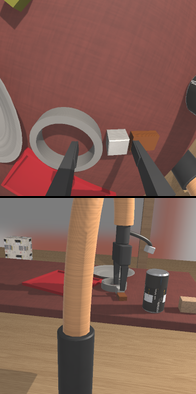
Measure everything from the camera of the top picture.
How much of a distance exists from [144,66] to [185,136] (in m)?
0.154

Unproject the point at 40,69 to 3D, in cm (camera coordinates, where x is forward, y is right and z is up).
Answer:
(13.2, -6.7, 3.4)

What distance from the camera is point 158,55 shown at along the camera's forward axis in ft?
0.435

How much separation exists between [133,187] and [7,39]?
355mm

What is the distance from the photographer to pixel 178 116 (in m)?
0.163

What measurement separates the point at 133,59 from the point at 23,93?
14.4 cm

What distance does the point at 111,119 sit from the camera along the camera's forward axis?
0.157 meters

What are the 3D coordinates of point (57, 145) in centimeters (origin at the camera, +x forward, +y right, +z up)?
(16.8, -6.1, -7.1)

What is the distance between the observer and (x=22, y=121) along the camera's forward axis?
6.03 inches

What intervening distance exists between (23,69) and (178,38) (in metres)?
0.204

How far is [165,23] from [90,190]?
1.040 feet

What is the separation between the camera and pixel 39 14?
0.110 m

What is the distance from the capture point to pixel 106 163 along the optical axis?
0.184 meters

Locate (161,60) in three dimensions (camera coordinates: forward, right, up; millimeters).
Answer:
(135, 80, 47)

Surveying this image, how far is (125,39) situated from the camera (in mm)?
126

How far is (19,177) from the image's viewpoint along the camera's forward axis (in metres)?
0.195

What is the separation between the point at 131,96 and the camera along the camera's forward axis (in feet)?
0.487
